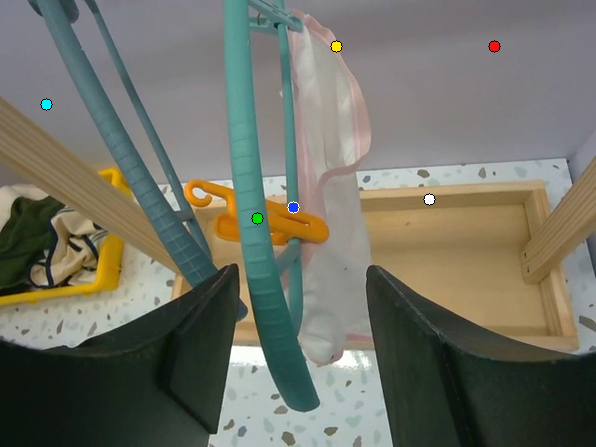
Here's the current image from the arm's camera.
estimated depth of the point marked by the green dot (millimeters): 120
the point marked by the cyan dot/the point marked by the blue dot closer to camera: point marked by the blue dot
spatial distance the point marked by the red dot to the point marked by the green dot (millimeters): 427
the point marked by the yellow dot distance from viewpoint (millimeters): 287
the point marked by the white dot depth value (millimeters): 576
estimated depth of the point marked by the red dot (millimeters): 414
